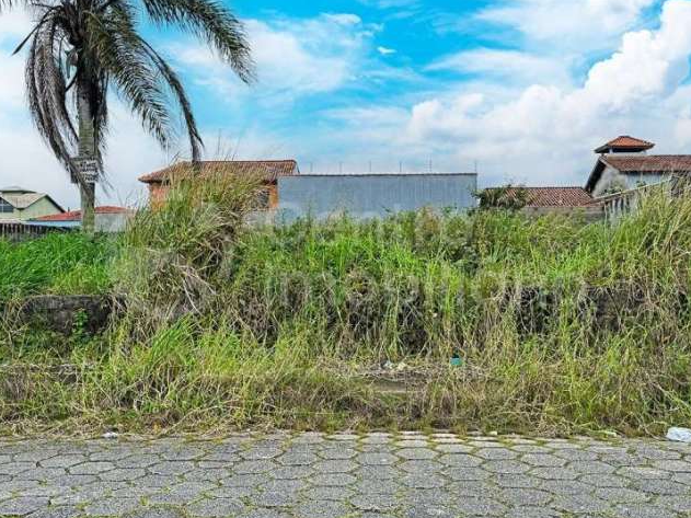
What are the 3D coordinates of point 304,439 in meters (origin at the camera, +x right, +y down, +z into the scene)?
(-0.23, 1.02, 3.62)

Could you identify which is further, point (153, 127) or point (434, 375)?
point (153, 127)

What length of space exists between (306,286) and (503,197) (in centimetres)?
780

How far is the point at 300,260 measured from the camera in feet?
17.6

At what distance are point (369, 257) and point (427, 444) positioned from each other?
212 centimetres

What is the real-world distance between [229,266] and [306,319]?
850 millimetres

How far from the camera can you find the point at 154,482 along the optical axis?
295cm

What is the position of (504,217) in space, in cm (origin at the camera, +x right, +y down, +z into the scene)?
(157, -41, 633)

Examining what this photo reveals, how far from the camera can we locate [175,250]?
16.9 ft

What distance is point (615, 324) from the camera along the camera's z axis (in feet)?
15.5

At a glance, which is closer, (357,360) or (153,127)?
(357,360)

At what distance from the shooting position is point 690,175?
6164 mm

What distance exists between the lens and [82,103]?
1147 cm

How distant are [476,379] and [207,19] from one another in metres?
9.43

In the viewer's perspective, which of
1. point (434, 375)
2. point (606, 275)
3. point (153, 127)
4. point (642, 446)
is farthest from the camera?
point (153, 127)

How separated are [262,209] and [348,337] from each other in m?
1.80

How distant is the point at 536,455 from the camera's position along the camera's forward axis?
11.0 feet

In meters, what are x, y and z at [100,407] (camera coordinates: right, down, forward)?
(-1.52, 0.92, 3.96)

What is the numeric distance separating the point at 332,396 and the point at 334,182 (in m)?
15.5

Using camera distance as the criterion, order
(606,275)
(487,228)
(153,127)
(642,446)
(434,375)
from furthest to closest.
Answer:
(153,127)
(487,228)
(606,275)
(434,375)
(642,446)

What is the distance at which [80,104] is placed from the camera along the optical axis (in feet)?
37.6

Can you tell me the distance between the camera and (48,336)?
477 centimetres

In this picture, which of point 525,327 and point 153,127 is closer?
point 525,327
